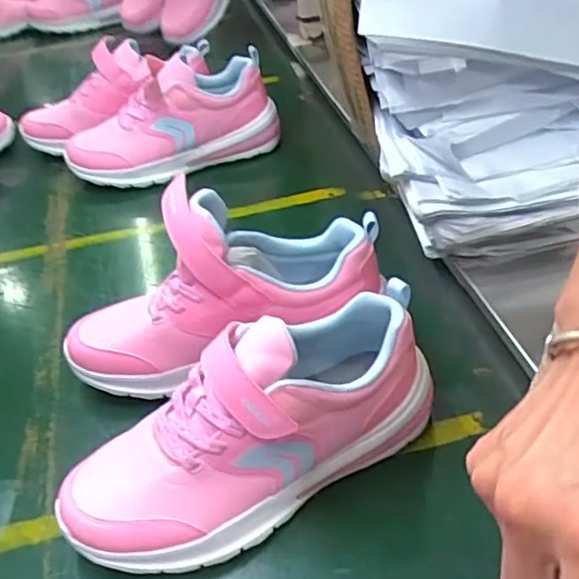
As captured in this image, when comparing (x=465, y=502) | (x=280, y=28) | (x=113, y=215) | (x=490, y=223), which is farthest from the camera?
(x=280, y=28)

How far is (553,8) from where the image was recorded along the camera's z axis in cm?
51.6

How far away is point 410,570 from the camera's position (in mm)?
401

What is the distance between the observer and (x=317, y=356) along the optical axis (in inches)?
18.48

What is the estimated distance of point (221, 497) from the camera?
1.283 feet

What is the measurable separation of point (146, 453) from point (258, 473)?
0.073 meters

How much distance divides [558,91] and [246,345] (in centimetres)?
40.4

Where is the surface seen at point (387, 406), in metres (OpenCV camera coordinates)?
(0.067, 0.081, 0.423)

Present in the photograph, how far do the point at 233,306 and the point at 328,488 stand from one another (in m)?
0.149

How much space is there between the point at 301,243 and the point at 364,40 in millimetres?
185

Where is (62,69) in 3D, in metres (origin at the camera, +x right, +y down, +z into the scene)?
(-0.436, -0.421, 1.177)

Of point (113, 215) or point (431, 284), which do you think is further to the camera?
point (113, 215)

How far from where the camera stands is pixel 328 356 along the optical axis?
471 mm

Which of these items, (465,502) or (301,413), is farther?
(465,502)

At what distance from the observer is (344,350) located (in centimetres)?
47.6

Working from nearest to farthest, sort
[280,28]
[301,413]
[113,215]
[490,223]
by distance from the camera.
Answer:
[301,413]
[490,223]
[113,215]
[280,28]

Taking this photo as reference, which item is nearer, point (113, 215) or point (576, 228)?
point (576, 228)

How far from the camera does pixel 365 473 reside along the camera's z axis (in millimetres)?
448

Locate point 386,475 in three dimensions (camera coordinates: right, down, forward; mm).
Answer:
(71, 135, 447)

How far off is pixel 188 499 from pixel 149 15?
2.981ft

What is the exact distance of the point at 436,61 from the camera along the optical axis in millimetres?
531

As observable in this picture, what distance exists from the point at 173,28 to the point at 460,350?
0.762m

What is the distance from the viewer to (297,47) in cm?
95.0
